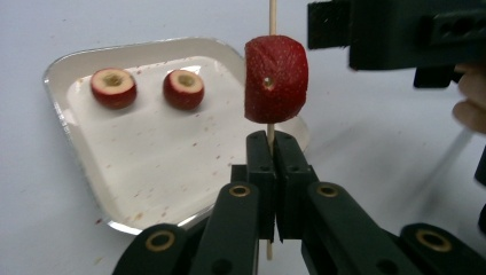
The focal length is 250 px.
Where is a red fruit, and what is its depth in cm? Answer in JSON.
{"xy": [276, 79], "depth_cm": 7.8}
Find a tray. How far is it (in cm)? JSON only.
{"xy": [63, 112], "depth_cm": 15.6}
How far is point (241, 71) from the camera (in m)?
0.231
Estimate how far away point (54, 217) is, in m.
0.129
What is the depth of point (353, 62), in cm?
8.7
